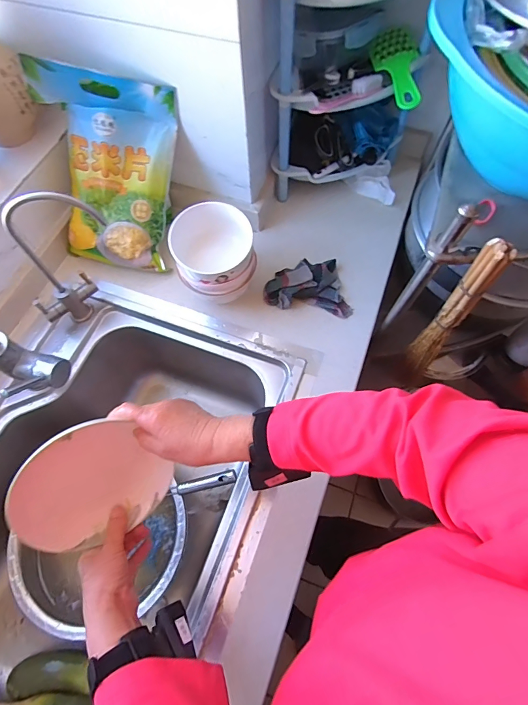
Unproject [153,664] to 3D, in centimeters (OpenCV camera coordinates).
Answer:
(-9.7, 27.5, 32.9)

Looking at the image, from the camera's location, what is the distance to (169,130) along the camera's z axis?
1.928ft

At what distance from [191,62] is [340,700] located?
2.269 feet

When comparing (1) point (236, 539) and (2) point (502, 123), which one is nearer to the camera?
(2) point (502, 123)

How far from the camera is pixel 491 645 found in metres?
0.189

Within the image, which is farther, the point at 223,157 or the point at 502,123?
the point at 223,157

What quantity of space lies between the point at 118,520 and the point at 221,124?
576 millimetres

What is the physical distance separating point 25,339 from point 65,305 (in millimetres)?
98

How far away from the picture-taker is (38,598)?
588 millimetres

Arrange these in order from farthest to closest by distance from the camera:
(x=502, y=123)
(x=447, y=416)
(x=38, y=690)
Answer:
(x=38, y=690), (x=502, y=123), (x=447, y=416)

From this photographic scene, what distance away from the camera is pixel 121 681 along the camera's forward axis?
1.031 feet

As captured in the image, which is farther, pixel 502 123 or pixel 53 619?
pixel 53 619

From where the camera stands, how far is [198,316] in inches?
25.42

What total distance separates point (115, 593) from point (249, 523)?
0.596 ft

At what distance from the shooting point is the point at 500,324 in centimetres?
68.7

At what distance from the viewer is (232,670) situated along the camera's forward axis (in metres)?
0.439

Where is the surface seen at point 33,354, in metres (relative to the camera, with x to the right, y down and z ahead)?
(-0.340, 0.003, 0.551)

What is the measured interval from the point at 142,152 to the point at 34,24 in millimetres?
206

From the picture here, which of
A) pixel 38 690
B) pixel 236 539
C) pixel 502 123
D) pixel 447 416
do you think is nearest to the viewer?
pixel 447 416

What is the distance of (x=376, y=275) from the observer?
26.14 inches

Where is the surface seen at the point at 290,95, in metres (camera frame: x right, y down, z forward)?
(0.040, -0.384, 0.560)

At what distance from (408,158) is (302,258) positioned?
329mm

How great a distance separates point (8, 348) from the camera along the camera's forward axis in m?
0.511
